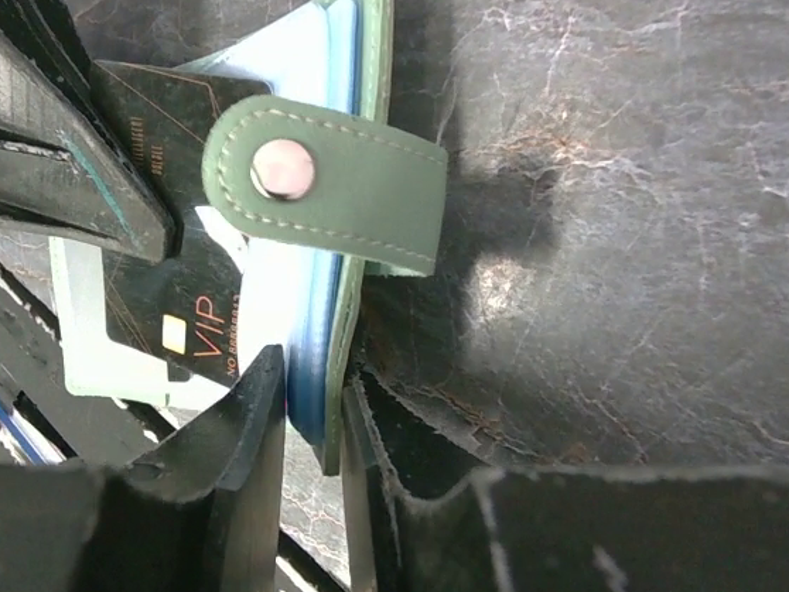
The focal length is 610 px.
Say whether the black card is less than 2.9in from the pincer tips. Yes or no?

yes

